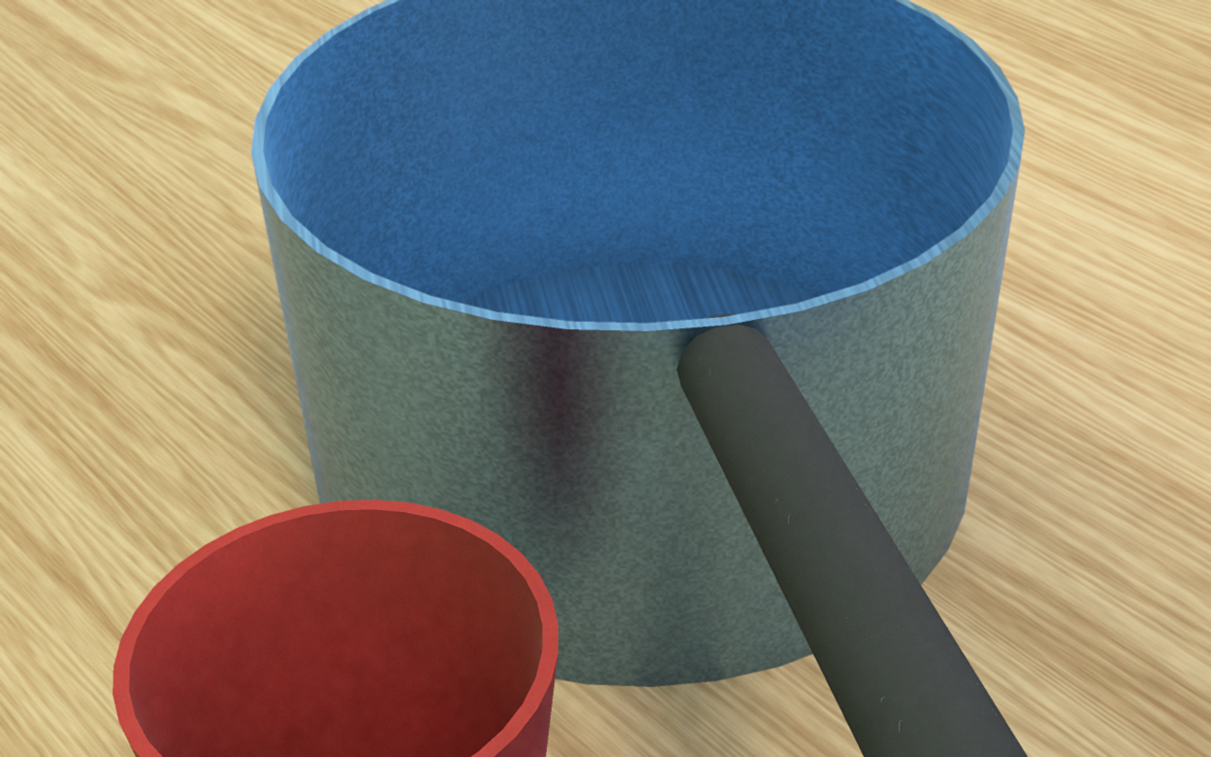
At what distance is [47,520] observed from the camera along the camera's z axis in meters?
0.53

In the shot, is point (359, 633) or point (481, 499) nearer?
point (359, 633)

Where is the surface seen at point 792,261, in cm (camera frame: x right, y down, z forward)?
(6.2, -3.9, 59.9)

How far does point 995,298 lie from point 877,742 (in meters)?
0.21

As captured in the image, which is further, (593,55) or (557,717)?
(593,55)

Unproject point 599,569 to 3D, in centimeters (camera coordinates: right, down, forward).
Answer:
(-0.2, 4.6, 44.3)

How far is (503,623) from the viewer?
0.37 m

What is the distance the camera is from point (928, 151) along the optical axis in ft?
1.75

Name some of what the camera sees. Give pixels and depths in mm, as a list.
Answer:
- pot (657, 224): 608 mm

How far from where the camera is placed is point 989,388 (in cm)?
56.5

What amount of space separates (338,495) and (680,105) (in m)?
0.18

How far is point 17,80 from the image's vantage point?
745mm

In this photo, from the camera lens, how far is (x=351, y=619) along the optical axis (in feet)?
1.27

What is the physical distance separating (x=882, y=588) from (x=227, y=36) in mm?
544

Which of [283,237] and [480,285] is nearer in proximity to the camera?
[283,237]

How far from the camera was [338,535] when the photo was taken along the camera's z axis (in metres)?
0.38

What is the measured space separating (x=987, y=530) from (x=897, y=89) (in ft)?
0.43

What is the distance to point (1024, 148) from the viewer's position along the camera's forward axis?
681 millimetres
